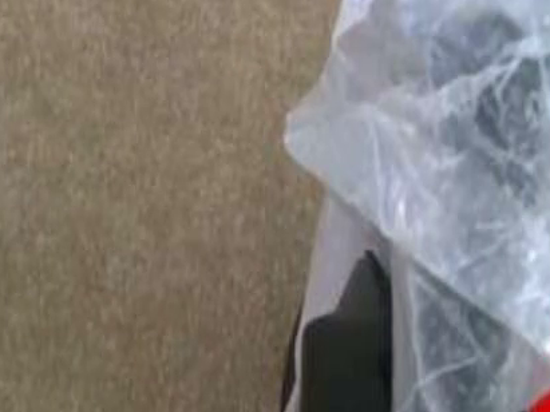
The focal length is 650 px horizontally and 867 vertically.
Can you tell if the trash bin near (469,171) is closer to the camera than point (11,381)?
yes
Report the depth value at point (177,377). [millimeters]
The camera is 394 mm from point (177,377).
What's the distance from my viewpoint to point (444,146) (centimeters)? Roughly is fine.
About 11 cm.
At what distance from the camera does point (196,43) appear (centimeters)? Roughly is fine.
Close to 50 cm.
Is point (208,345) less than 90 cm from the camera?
yes
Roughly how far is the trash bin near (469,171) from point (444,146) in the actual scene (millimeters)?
I get 5 mm.
